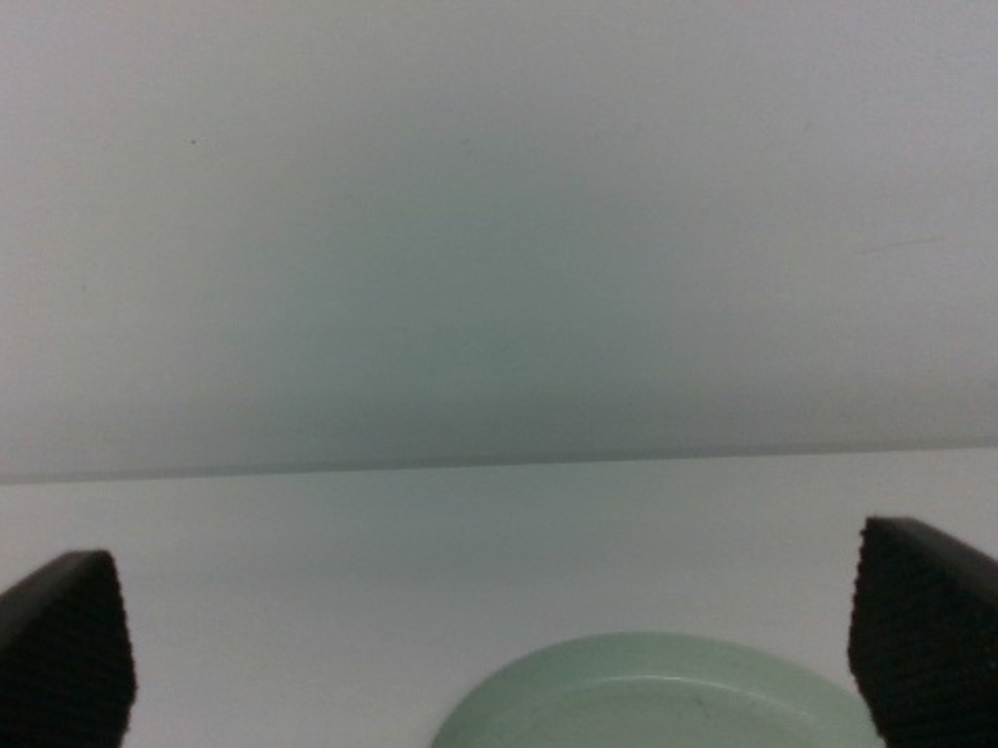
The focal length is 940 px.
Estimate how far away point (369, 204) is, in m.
0.62
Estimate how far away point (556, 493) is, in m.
0.58
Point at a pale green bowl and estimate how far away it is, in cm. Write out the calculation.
Position in the image: (668, 703)
Opposite edges: (470, 689), (845, 689)
Span in the image = 845 - 470 = 375 px
Physical span: about 15.8 cm
Depth = focal length * physical span / span in the image = 940 * 15.8 / 375 = 39.6 cm
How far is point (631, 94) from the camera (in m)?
0.60
